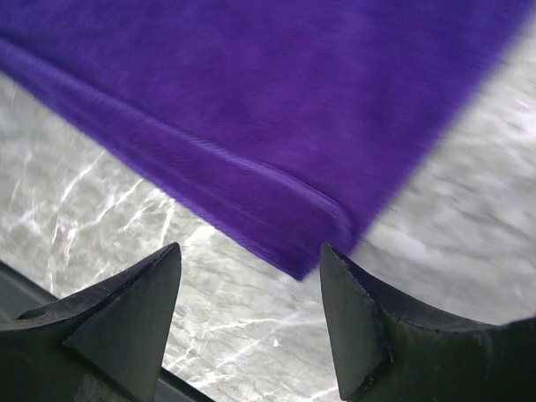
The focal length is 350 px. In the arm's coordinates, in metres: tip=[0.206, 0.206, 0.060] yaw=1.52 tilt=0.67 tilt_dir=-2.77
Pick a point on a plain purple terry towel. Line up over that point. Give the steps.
Plain purple terry towel: at (282, 115)
Going straight down, the gripper lands at: (277, 221)
Gap right in the picture ≈ 0.002 m
Gap up in the picture ≈ 0.057 m
Picture right, in the arm's axes = (cos(yaw), sin(yaw)) = (cos(1.52), sin(1.52)) = (0.051, 0.999)
Picture up, in the arm's axes = (-sin(yaw), cos(yaw)) = (-0.999, 0.051)
Move = gap right × picture right + gap up × picture up = 0.002 × (0.051, 0.999) + 0.057 × (-0.999, 0.051) = (-0.057, 0.005) m
Target = tip + move = (0.206, 0.206) + (-0.057, 0.005) = (0.149, 0.211) m
Distance to move = √((-0.057)² + 0.005²) = 0.057 m
Lined up already (within 0.02 m)? 0.057 ≥ 0.02, so no
